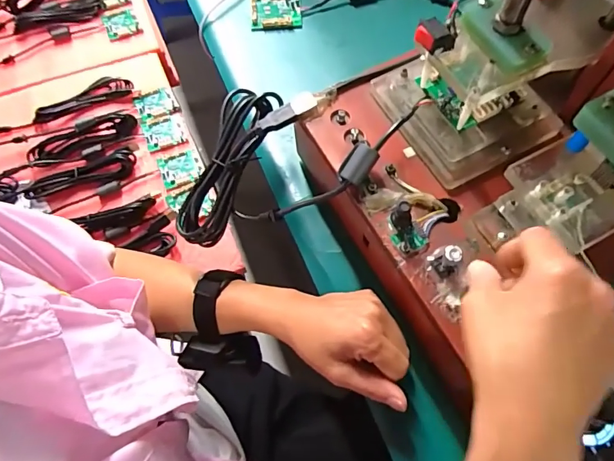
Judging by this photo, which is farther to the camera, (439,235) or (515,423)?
(439,235)

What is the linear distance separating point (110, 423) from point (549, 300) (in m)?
0.243

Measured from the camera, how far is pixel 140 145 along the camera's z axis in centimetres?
65.0

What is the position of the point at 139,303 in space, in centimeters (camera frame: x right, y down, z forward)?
(-12.9, 5.6, 33.3)

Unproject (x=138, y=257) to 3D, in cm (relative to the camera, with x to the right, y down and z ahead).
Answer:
(-15.8, 2.5, 40.5)

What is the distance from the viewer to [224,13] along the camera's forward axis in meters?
0.533

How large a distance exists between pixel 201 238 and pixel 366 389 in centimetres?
17.6

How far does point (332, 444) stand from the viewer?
19.52 inches

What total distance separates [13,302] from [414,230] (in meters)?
0.237

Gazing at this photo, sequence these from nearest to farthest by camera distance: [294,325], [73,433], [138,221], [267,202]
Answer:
[73,433]
[294,325]
[138,221]
[267,202]

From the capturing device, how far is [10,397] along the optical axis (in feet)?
0.682

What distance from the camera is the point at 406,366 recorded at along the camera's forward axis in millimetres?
303

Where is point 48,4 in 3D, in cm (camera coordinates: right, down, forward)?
(-45.5, -39.7, 76.1)

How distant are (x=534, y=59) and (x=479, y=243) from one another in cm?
12.3

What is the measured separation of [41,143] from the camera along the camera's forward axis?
0.633m

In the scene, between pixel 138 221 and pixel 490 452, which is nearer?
pixel 490 452

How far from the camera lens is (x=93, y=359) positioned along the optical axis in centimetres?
26.5

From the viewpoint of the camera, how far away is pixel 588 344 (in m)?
0.194

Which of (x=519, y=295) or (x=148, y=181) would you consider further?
(x=148, y=181)

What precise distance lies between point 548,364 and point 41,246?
31.3cm

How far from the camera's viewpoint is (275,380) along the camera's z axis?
578 millimetres

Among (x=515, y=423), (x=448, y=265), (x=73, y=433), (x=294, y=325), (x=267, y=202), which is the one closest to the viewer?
(x=515, y=423)

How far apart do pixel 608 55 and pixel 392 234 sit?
181 millimetres
